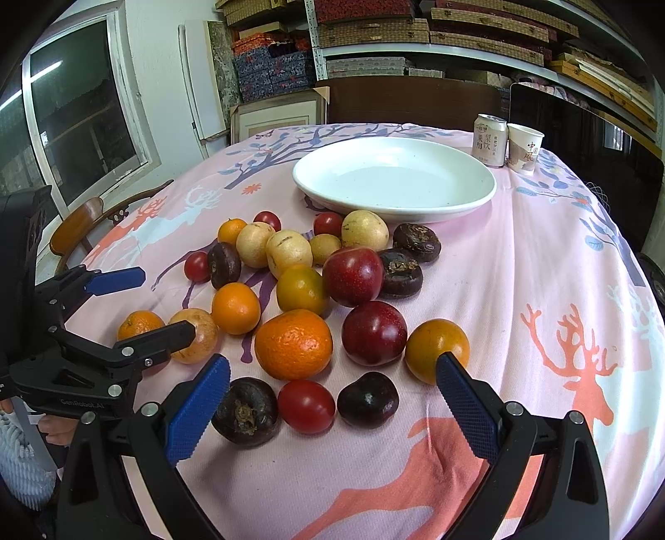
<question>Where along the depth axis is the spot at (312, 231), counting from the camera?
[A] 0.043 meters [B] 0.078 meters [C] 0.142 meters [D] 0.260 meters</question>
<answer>[D] 0.260 meters</answer>
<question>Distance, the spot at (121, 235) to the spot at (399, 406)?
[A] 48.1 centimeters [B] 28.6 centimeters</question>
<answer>[A] 48.1 centimeters</answer>
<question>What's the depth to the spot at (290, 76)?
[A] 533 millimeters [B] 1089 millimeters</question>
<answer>[B] 1089 millimeters</answer>
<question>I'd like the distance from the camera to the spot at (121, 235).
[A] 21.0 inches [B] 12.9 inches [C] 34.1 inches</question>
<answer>[B] 12.9 inches</answer>
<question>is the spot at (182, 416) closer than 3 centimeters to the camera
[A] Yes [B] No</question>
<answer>[B] No</answer>
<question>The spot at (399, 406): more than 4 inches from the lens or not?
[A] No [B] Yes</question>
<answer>[B] Yes</answer>
